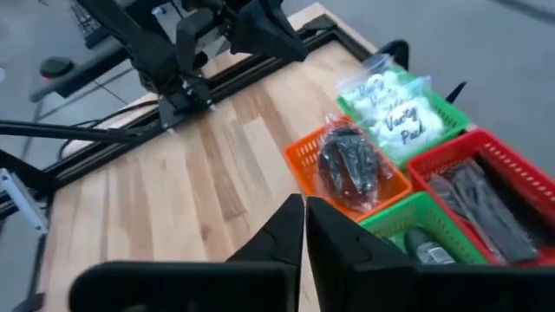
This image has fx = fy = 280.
Give me the range from the camera to the spot at pixel 297,206. I need it in centimetres. -> 9.1
Any idea how far the spot at pixel 193,45 is from the spot at pixel 265,256? I need it in centimetres. -> 23.0
Camera distance of the spot at pixel 336,47? I need it in centimetres. -> 60.6
What depth does the camera see the spot at pixel 265,256 at? I need it in centimetres. -> 6.0
